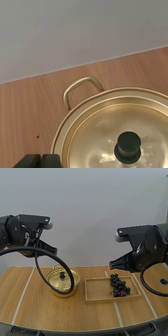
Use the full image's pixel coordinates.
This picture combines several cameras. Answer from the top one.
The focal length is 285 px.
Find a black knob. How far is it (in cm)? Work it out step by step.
Location: (129, 147)
Edge pixels: (115, 147), (140, 147)
Size in the image = 140 - 115 = 25 px
Real size ~ 2.5 cm
Distance = focal length * real size / size in the image = 285 * 2.5 / 25 = 28.5 cm
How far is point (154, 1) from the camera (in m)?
0.402
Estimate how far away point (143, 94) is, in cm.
34.1
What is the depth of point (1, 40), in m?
0.412
